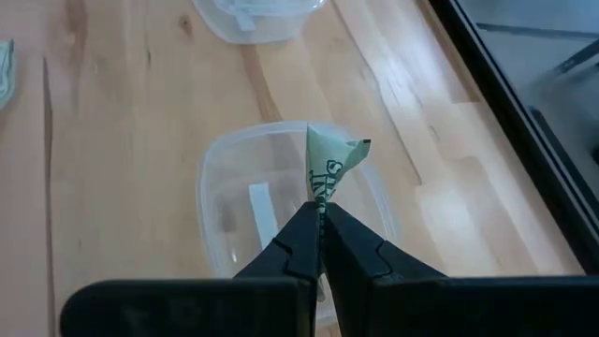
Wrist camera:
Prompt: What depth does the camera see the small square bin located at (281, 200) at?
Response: approximately 7.3in

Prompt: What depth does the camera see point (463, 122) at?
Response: approximately 10.9in

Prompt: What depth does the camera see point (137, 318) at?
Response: approximately 1.4in

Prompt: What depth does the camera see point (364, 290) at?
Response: approximately 2.5in

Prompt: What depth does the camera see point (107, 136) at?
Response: approximately 6.6in

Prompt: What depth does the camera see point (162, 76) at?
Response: approximately 7.7in

